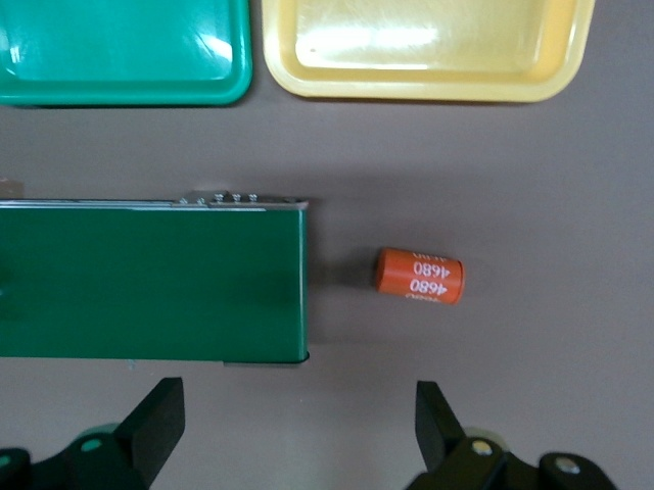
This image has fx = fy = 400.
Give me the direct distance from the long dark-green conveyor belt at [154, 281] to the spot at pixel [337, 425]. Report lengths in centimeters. 28.7 cm
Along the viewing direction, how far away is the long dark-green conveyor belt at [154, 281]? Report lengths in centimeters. 35.0 cm
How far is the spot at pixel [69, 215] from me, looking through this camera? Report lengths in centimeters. 33.2 cm
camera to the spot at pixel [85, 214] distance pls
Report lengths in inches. 13.1 in
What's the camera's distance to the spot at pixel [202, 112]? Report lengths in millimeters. 370 mm
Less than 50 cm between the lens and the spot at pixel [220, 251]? Yes
